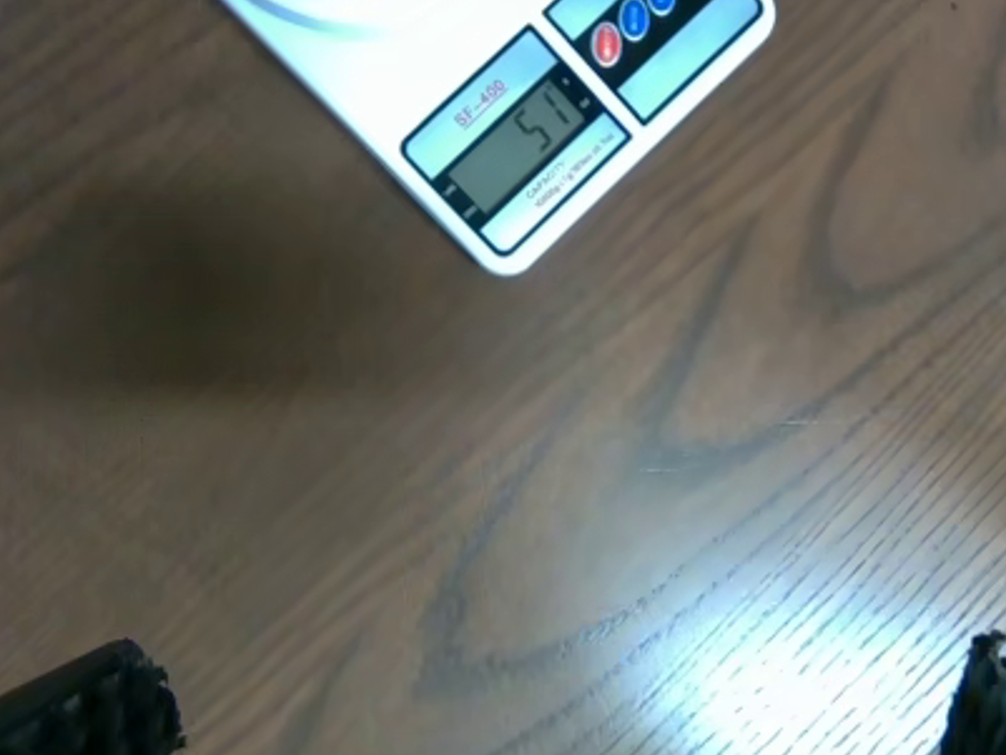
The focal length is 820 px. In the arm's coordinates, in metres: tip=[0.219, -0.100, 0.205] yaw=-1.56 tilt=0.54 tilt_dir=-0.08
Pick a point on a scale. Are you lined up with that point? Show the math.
Scale: at (513, 73)
Spot straight below the gripper: (530, 550)
Gap right in the image ≈ -0.010 m
Gap up in the image ≈ 0.174 m
Image right, in the arm's axes = (cos(yaw), sin(yaw)) = (cos(-1.56), sin(-1.56)) = (0.011, -1.000)
Image up, in the arm's axes = (-sin(yaw), cos(yaw)) = (1.000, 0.011)
Move = gap right × image right + gap up × image up = -0.010 × (0.011, -1.000) + 0.174 × (1.000, 0.011) = (0.174, 0.012) m
New position = tip + move = (0.219, -0.100) + (0.174, 0.012) = (0.393, -0.088) m
Distance to move = √(0.174² + 0.012²) = 0.174 m
Lined up (within 0.02 m)? 0.174 ≥ 0.02, so no
